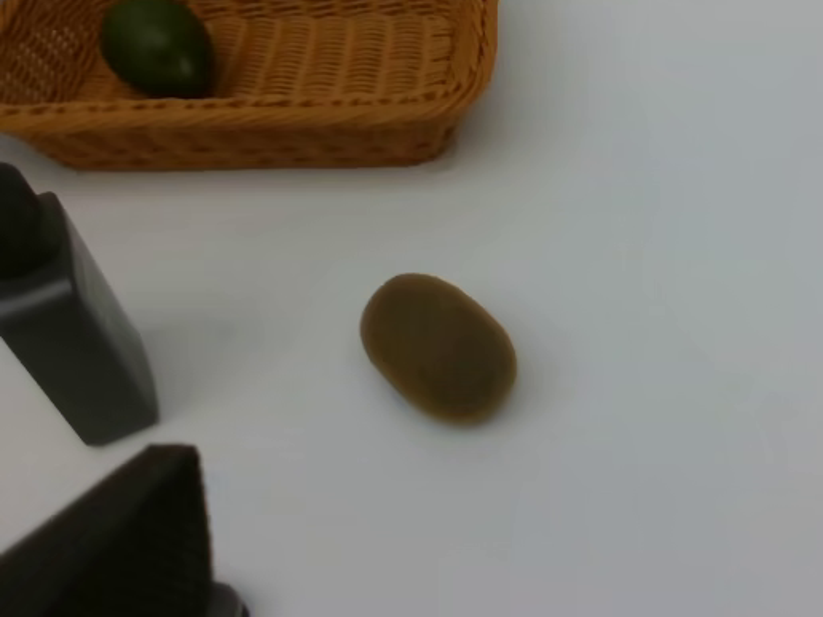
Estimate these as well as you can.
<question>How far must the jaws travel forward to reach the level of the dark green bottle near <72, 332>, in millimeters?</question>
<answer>245 millimeters</answer>
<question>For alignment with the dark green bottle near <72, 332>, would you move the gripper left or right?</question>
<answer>left</answer>
